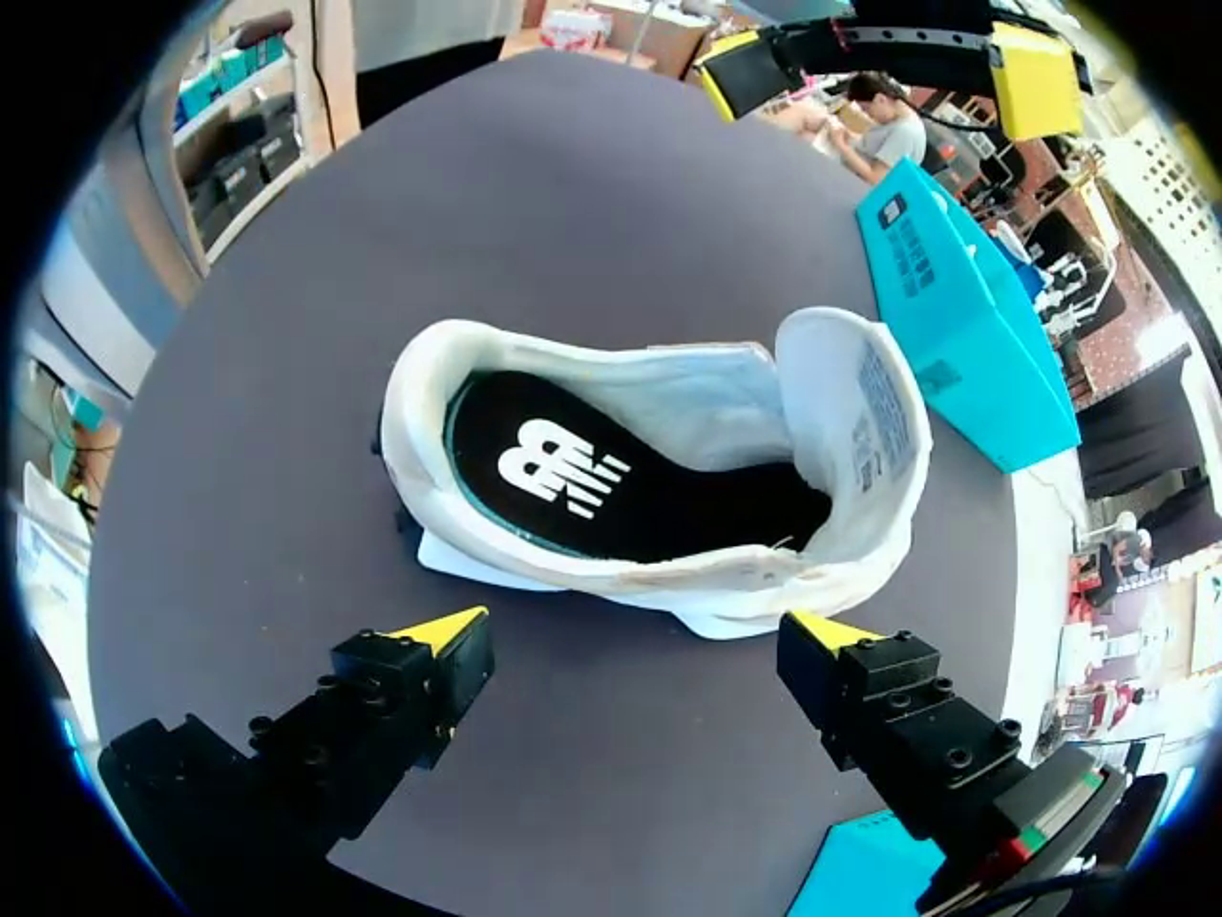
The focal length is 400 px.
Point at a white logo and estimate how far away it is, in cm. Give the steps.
Location: (554, 459)
Edge pixels: (519, 445), (604, 494)
Span in the image = √((604 - 519)² + (494 - 445)²) = 98 px
Physical span ≈ 3.7 cm
Depth = focal length × physical span / span in the image = 400 × 3.7 / 98 = 15.1 cm
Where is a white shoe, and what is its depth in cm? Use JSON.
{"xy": [608, 505], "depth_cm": 15.2}
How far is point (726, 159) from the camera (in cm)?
39.3
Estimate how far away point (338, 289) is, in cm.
20.2
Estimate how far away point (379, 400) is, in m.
0.19
